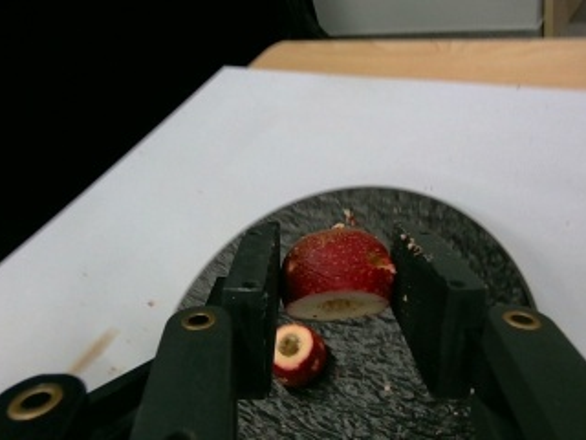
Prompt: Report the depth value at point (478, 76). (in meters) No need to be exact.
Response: Looks like 0.35 m.

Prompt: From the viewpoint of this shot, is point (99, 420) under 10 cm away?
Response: Yes.

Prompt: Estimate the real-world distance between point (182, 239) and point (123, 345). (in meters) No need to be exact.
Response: 0.10 m or so.

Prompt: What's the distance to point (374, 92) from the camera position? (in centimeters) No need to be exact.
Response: 37 cm, roughly.

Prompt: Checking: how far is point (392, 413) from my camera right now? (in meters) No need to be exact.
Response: I'd estimate 0.18 m.

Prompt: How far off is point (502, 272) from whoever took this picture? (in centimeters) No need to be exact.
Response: Its depth is about 19 cm.

